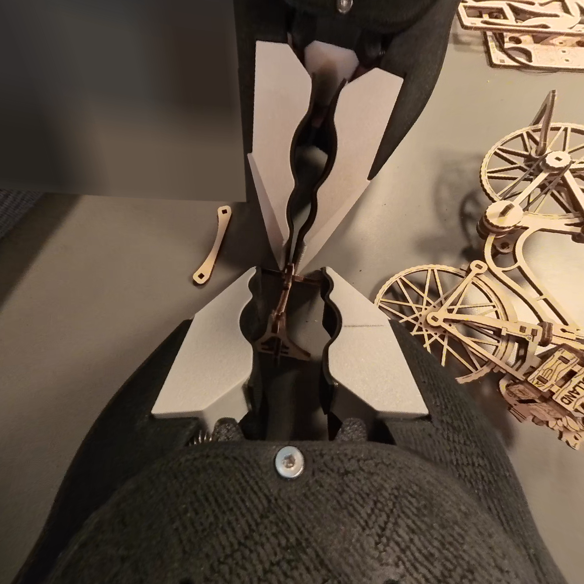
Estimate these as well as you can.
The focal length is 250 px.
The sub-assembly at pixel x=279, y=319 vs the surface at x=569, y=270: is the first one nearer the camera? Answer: yes
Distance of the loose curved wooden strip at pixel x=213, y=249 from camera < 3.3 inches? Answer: no
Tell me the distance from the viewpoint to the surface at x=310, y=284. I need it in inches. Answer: about 6.0 inches
